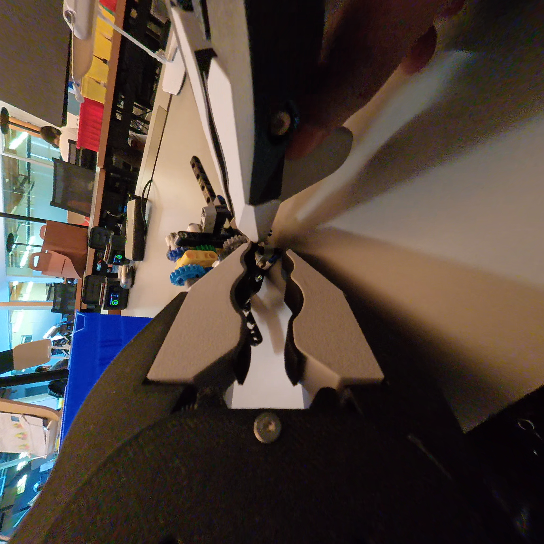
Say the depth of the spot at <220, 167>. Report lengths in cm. It's roughly 11.3 cm from the lens.
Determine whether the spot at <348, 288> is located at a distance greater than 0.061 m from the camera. yes
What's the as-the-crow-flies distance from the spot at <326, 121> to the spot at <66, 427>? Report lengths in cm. Just about 34.2 cm.
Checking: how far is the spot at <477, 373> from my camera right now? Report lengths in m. The depth is 0.079 m.
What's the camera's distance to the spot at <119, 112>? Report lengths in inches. 58.0 in from the camera.
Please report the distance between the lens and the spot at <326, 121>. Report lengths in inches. Estimated at 2.9 in.
